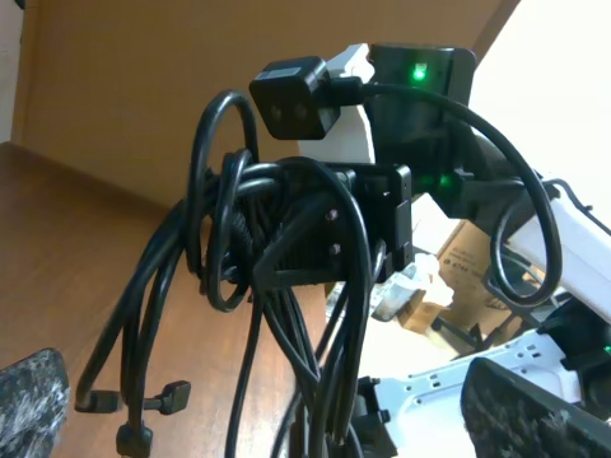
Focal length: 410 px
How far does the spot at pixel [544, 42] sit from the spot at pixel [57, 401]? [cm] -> Best guess: 244.0 cm.
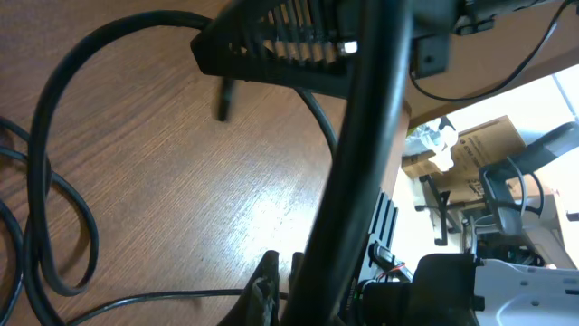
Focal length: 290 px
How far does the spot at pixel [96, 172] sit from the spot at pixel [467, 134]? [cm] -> Best guess: 285.9 cm.
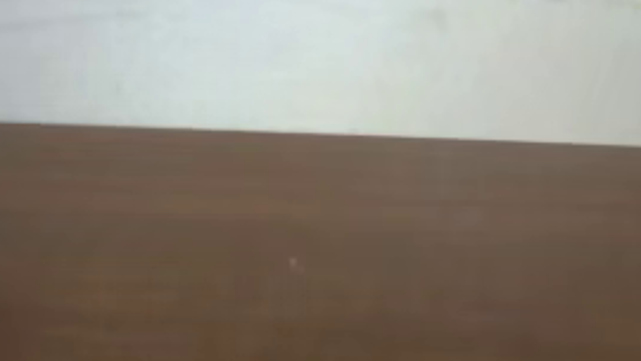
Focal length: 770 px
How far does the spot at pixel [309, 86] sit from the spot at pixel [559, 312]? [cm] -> Best guess: 30.9 cm.
